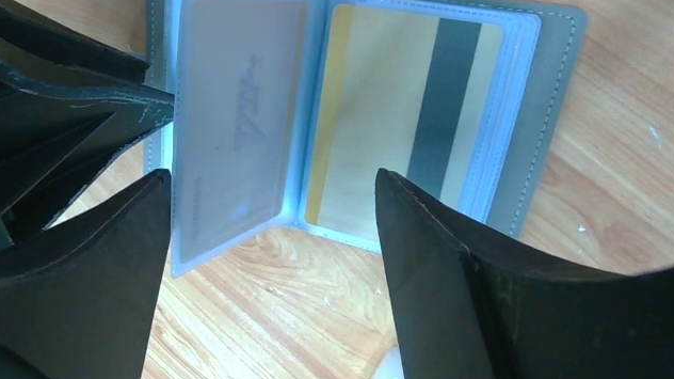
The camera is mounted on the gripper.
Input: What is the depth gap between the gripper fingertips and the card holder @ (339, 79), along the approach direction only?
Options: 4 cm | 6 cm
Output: 4 cm
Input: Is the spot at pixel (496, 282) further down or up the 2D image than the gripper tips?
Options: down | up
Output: down
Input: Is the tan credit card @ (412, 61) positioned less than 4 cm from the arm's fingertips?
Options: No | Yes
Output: No
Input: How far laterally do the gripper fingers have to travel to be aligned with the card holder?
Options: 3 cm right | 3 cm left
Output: 3 cm right
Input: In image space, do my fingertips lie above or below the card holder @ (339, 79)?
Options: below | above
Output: below
